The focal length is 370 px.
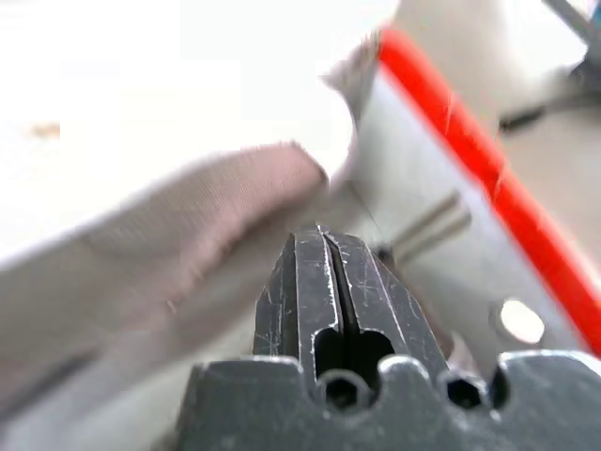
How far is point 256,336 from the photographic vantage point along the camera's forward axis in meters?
0.068

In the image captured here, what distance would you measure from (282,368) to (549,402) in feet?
0.109

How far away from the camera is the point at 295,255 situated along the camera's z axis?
7.8cm

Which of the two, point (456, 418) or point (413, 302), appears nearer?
point (456, 418)

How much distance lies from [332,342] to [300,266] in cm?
1.7

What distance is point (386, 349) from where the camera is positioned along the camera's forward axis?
6.1cm

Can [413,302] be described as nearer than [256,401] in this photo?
No

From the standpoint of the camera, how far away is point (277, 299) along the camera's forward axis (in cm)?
7.1

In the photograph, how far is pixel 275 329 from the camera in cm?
6.5

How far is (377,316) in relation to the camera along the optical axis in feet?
0.212

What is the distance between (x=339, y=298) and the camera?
68 mm

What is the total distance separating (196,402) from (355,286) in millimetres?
36

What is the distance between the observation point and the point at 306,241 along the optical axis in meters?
0.083

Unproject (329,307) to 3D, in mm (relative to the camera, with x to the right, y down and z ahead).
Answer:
(6, 14, 65)

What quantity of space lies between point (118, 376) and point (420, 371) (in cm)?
14.9

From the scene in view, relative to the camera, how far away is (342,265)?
76 mm

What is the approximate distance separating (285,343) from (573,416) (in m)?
0.038

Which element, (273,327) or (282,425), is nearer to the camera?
(282,425)

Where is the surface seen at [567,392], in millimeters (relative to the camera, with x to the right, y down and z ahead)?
(34, 21, 46)

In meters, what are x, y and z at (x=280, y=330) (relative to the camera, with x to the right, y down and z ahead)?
(-0.003, 0.018, 0.064)
